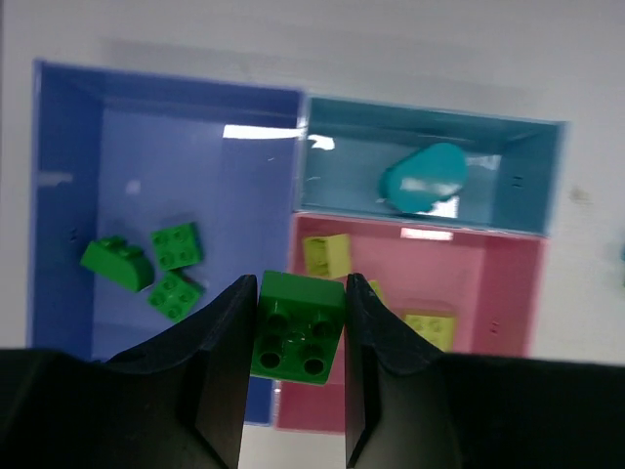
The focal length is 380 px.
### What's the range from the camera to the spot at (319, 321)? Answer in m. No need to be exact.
0.12 metres

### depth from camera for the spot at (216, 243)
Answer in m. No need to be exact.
0.32 metres

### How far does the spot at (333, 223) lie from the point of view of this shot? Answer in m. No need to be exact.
0.31 metres

